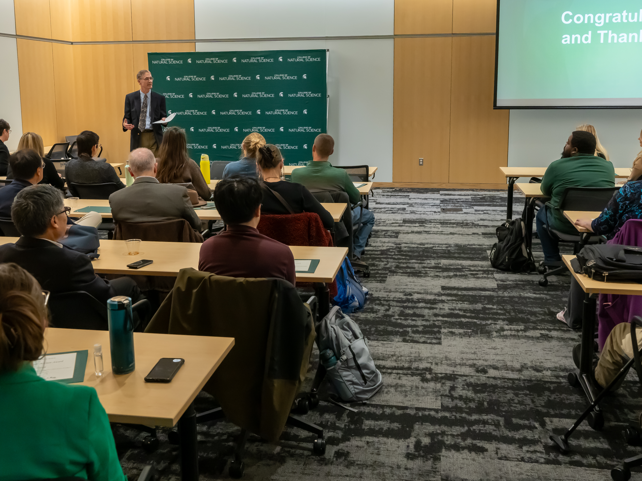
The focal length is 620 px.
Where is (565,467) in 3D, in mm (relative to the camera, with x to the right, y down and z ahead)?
(972, 903, 2439)

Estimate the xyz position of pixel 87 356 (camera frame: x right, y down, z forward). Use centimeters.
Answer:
(-70, 35, 188)

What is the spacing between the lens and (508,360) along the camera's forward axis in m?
3.50

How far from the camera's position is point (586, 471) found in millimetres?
2409

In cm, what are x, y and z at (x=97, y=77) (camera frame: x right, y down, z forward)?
(-378, -277, 1067)

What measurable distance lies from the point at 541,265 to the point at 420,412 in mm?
2912

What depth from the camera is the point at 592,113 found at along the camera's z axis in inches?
361

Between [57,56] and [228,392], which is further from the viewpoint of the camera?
[57,56]

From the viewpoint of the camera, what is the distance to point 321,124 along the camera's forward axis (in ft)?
32.2

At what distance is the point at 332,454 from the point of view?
8.45 ft

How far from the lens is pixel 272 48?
997 cm

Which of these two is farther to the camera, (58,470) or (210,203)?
(210,203)

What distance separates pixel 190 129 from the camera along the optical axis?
1038 cm

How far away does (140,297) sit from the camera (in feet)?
10.2

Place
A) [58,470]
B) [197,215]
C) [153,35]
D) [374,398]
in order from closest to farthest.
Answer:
[58,470]
[374,398]
[197,215]
[153,35]

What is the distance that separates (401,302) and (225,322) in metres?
2.49

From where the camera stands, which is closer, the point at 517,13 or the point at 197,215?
the point at 197,215

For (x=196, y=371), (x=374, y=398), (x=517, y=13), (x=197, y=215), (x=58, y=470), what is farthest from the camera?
(x=517, y=13)

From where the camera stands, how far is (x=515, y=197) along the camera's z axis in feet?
30.3

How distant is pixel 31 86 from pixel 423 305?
8032mm

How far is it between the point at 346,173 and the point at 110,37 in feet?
23.9

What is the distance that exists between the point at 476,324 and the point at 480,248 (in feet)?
7.12

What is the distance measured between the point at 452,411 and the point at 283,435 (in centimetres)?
81
